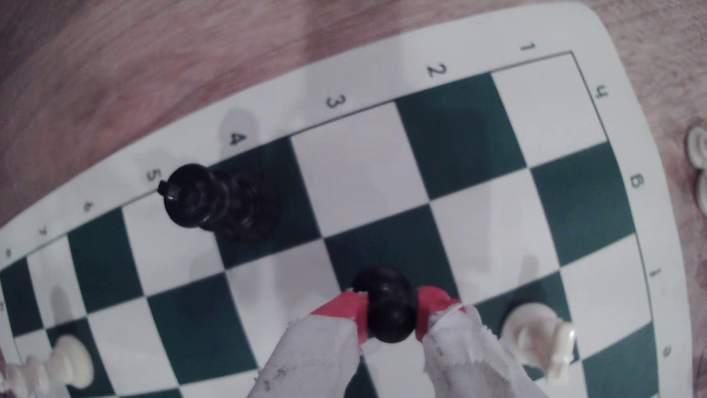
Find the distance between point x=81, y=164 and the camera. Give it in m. 0.159
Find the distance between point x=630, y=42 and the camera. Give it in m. 0.155
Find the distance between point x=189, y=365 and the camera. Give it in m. 0.151
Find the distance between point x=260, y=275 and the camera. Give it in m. 0.153
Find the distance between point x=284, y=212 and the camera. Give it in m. 0.154
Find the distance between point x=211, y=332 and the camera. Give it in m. 0.152
